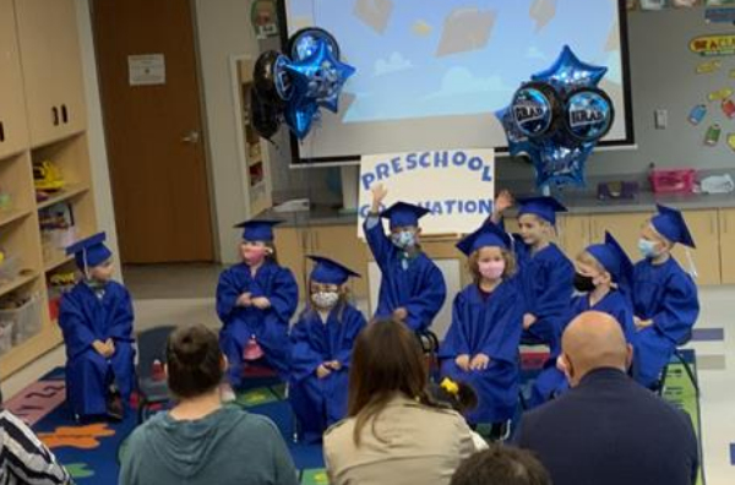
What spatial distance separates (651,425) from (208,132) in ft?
26.0

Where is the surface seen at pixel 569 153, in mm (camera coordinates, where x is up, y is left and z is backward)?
(547, -1242, -7520)

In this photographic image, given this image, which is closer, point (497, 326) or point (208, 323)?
point (497, 326)

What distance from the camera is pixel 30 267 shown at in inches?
317

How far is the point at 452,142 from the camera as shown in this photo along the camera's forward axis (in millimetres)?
8398

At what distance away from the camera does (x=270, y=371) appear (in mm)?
7391

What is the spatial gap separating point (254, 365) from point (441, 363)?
4.86 ft

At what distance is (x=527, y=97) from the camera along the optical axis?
7.34 meters

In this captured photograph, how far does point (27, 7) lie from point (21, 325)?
2067mm

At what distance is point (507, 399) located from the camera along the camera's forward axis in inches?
231

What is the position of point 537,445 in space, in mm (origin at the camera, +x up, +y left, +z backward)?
(-506, -424, -3047)

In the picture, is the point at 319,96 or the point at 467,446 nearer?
the point at 467,446

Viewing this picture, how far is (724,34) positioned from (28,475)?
665 cm

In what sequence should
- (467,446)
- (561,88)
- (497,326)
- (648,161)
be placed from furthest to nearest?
(648,161)
(561,88)
(497,326)
(467,446)

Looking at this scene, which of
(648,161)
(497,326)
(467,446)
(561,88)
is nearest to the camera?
(467,446)

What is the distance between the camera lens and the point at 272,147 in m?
9.27

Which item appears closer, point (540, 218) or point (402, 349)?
point (402, 349)

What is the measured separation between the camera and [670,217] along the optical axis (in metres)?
6.16

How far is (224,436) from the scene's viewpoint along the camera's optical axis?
10.1 ft

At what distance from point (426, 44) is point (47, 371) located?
3.33m

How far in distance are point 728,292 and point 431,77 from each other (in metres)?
2.51

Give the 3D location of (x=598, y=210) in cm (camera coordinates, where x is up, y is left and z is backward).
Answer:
(22, -158, -836)

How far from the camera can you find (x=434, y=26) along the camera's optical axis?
329 inches
